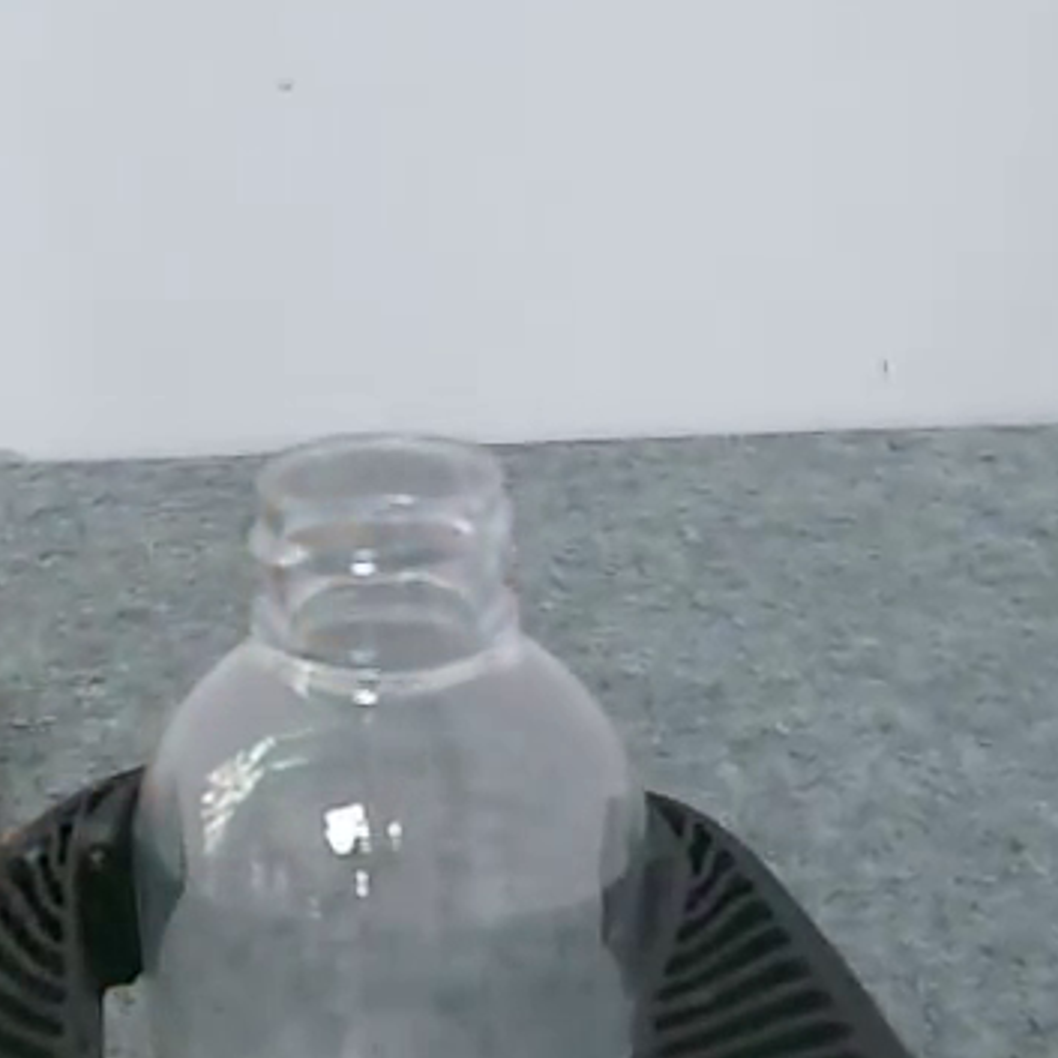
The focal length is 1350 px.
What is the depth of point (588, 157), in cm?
47.6
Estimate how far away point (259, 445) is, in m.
0.518
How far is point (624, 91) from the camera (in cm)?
46.5
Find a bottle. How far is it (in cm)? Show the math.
Position in the image: (391, 822)
Edges: (139, 848), (642, 848)
Apparent size = 642 - 139 = 503 px
Physical size: about 4.3 cm
Distance from the camera = focal length * physical size / apparent size = 1350 * 4.3 / 503 = 11.5 cm
